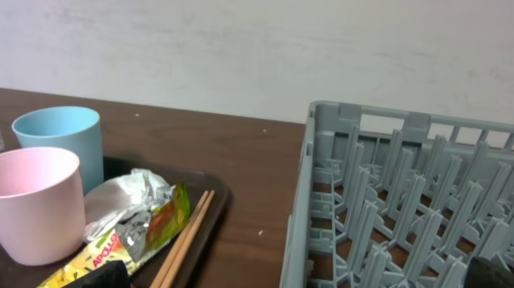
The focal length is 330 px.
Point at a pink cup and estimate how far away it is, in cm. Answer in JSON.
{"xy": [30, 227], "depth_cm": 24.9}
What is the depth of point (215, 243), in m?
0.332
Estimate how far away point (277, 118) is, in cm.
61.4
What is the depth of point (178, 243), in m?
0.312
